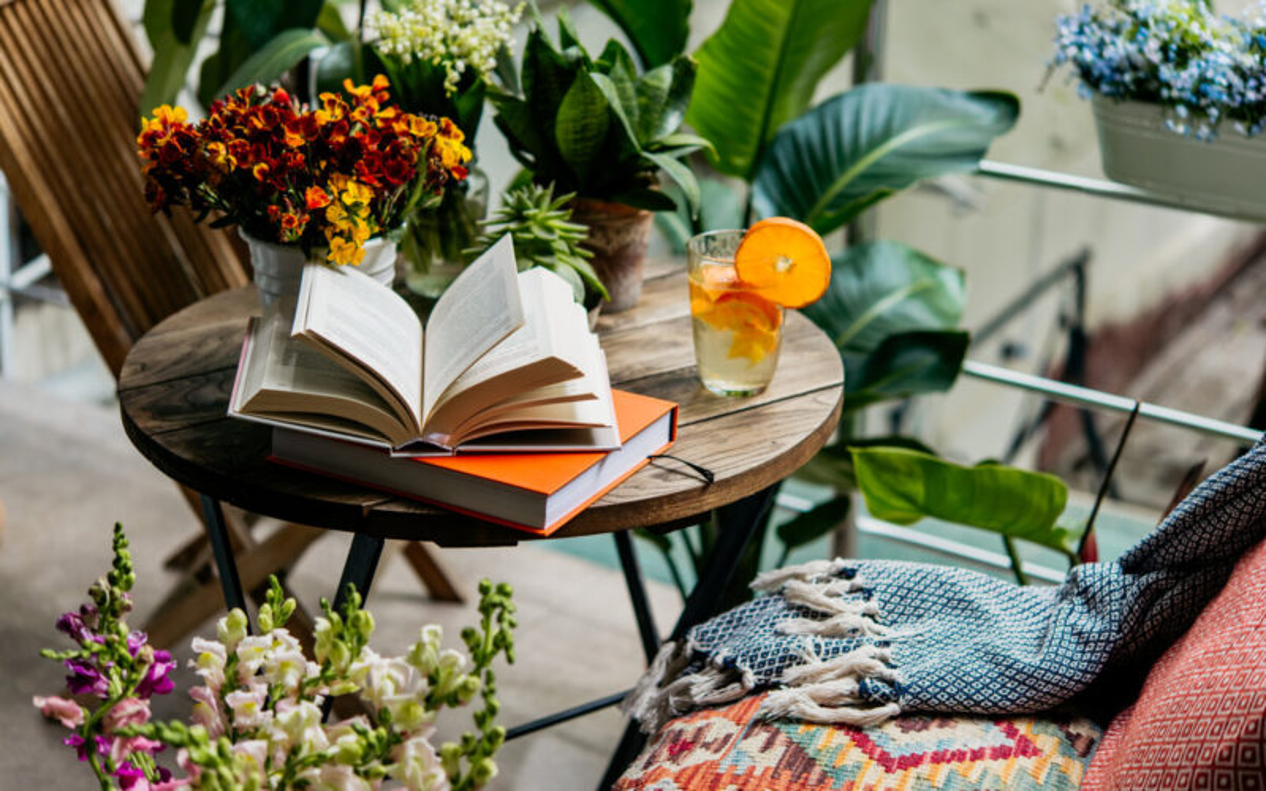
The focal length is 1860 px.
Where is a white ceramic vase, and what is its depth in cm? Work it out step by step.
Pixel: (291, 266)
Edges: (252, 268), (394, 261)
Size in the image = √((394 - 252)² + (268 - 261)²) = 142 px
Physical size ≈ 10.0 cm
Distance = focal length × physical size / size in the image = 1860 × 10.0 / 142 = 131.0 cm
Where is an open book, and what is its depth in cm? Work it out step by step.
Pixel: (435, 369)
Edges: (242, 359), (603, 369)
Size in the image = √((603 - 242)² + (369 - 359)²) = 361 px
Physical size ≈ 22.9 cm
Distance = focal length × physical size / size in the image = 1860 × 22.9 / 361 = 118.0 cm
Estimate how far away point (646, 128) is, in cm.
142.5
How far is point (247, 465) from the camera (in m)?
1.21
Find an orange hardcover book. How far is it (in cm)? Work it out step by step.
Pixel: (499, 475)
Edges: (274, 459), (673, 440)
Size in the image = √((673 - 274)² + (459 - 440)²) = 399 px
Physical size ≈ 25.1 cm
Distance = focal length × physical size / size in the image = 1860 × 25.1 / 399 = 117.0 cm
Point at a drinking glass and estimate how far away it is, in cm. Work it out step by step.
Pixel: (730, 320)
Edges: (708, 233), (749, 394)
Size in the image = √((749 - 708)² + (394 - 233)²) = 166 px
Physical size ≈ 11.7 cm
Distance = focal length × physical size / size in the image = 1860 × 11.7 / 166 = 131.1 cm
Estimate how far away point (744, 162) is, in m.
1.69
